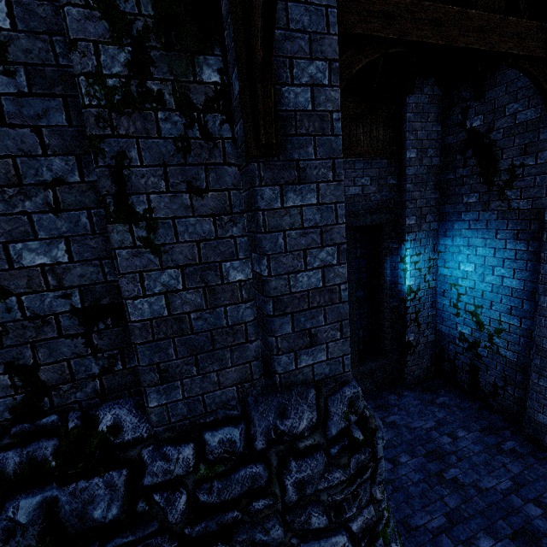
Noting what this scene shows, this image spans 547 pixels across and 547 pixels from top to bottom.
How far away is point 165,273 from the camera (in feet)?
6.79

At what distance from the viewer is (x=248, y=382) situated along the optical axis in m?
2.45

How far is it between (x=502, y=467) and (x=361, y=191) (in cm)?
592

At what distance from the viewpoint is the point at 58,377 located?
2.21 meters

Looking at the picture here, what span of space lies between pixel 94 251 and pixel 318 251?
6.02ft

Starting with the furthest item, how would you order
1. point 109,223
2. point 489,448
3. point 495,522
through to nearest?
point 489,448 > point 495,522 > point 109,223

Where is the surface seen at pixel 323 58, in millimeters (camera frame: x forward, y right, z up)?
(2188, 400, 1719)

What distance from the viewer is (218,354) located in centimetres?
231

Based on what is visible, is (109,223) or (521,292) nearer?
(109,223)

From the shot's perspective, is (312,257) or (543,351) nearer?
(312,257)

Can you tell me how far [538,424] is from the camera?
17.0 ft

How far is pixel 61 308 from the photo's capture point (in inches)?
84.3

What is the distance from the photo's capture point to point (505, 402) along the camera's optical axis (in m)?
6.01

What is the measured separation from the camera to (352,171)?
6.08 meters

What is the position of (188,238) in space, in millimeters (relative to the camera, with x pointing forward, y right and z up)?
(2082, -647, 264)

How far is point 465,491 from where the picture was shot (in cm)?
461

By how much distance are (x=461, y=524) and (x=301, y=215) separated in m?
5.35

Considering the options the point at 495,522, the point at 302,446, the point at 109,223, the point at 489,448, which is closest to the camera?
the point at 109,223

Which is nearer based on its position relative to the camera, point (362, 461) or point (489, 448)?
point (362, 461)

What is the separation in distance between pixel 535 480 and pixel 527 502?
55cm

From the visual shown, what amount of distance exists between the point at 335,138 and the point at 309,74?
0.51 m

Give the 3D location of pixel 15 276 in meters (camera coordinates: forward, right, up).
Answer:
(2.01, -1.90, -0.02)

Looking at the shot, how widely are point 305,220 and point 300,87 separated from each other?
3.38ft
